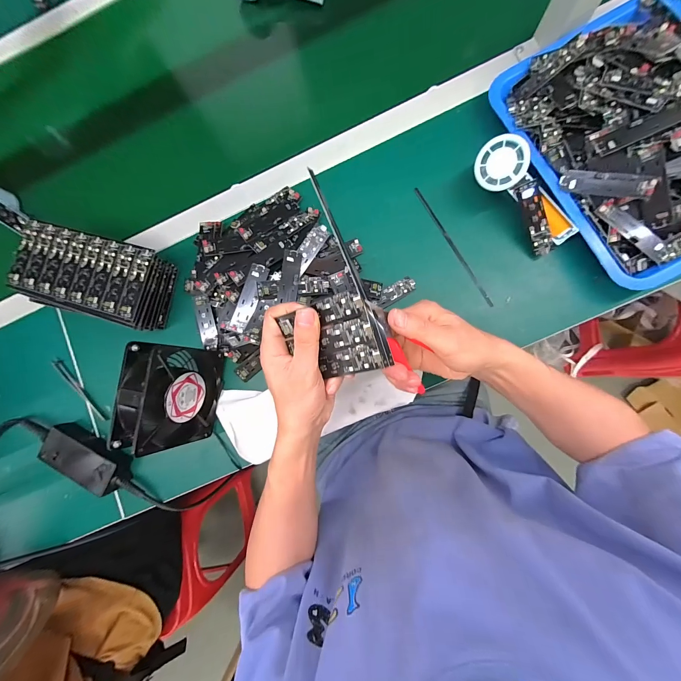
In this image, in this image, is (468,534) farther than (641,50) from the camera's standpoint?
No

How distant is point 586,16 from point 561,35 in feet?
0.087

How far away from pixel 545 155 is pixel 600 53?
13.2 cm

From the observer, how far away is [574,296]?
0.390 metres

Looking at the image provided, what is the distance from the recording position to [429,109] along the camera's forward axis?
0.439 m

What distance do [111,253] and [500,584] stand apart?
1.770 feet

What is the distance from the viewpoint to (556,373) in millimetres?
306

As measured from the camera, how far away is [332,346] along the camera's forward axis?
27.3 cm

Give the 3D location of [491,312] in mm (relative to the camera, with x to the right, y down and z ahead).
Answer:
(202, -37, 399)

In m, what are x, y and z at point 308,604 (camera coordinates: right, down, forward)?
(-0.032, 0.258, 0.292)

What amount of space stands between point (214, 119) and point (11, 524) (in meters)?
0.848

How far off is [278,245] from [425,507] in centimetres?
36.1

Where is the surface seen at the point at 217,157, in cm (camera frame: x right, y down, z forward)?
(-30.0, -44.5, 72.6)

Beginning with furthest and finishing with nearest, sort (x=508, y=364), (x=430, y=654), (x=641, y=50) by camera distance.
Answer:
(x=641, y=50) > (x=508, y=364) > (x=430, y=654)

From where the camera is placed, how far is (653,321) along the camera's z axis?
105.7 cm

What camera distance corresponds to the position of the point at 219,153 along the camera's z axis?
72.3cm

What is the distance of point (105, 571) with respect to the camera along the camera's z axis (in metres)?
0.653

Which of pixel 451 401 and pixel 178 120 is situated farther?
pixel 178 120

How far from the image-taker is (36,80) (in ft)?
2.062

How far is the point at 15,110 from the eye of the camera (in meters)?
0.633

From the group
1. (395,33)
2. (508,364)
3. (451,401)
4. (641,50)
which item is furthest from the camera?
(395,33)

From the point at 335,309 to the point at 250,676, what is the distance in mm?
316

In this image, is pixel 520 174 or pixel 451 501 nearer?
pixel 451 501
